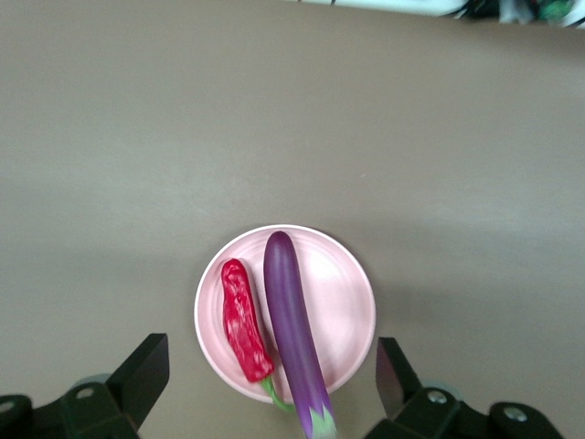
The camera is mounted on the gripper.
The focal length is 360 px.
[request] Checking: how far is the spot at x=96, y=233 from the pink plate at pixel x=352, y=303 in centimetres?
[reply] ~31.2 centimeters
[request] Could you estimate how far the pink plate at pixel x=352, y=303 is from the camera in centimetres?
[reply] ~40.3 centimeters
[request] Looking at this photo, what's the depth of the spot at x=528, y=219 in centimetres?
[reply] ~40.6 centimeters
[request] In this photo, does the spot at x=96, y=233 lie less than 19 centimeters from the point the shot was taken from? Yes or no?
[reply] no
